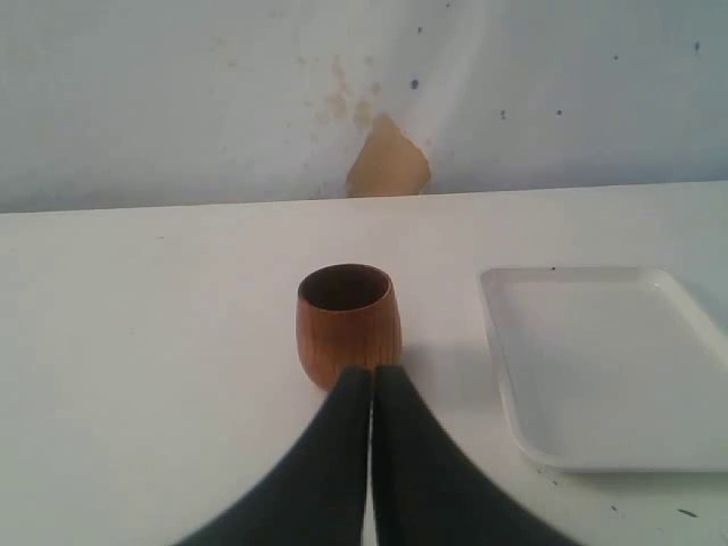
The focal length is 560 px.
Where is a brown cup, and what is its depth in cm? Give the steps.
Location: (348, 321)
Endpoints: (295, 334), (398, 314)
Size in pixels = sqrt((398 - 295)^2 + (334 - 314)^2) = 105 px
Physical size ≈ 7.3 cm
Depth = focal length * physical size / size in pixels = 560 * 7.3 / 105 = 38.9 cm
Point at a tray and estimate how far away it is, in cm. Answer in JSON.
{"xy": [615, 363], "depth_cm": 42.4}
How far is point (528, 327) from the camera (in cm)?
47.1
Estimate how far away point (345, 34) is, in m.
0.695
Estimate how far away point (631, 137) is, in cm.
75.3
